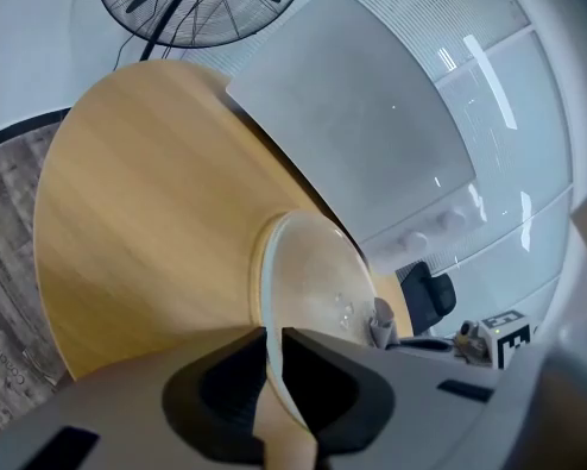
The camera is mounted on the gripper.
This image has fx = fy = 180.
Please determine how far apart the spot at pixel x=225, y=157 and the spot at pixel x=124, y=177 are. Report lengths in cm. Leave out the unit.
11.1
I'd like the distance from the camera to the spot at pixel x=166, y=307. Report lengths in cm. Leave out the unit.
7.3
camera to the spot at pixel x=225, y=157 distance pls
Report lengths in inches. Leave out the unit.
6.9
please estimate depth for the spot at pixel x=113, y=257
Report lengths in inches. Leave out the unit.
2.4
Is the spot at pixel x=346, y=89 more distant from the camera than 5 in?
Yes.
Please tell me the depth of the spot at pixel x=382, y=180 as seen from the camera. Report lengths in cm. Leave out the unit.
26.7
